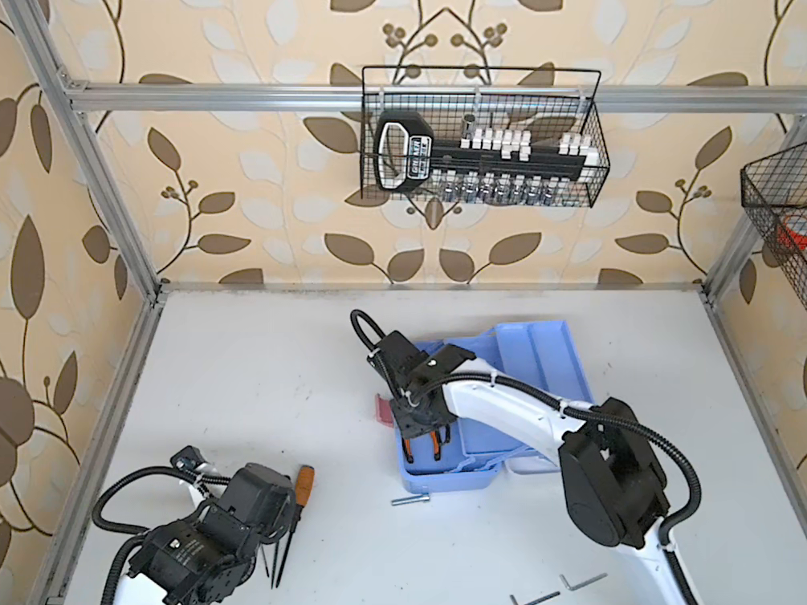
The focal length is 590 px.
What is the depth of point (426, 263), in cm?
122.0
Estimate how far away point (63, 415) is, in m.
0.975
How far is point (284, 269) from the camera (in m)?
1.231
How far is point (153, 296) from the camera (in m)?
1.253
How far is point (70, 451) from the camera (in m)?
0.996
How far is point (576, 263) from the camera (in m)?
1.217
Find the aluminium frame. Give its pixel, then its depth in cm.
(150, 270), 123.0 cm
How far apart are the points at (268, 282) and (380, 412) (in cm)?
46.4
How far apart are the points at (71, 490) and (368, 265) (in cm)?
67.9
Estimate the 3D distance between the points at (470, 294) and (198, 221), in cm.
56.0
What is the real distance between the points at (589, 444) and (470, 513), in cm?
38.9
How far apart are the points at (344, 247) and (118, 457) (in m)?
0.566
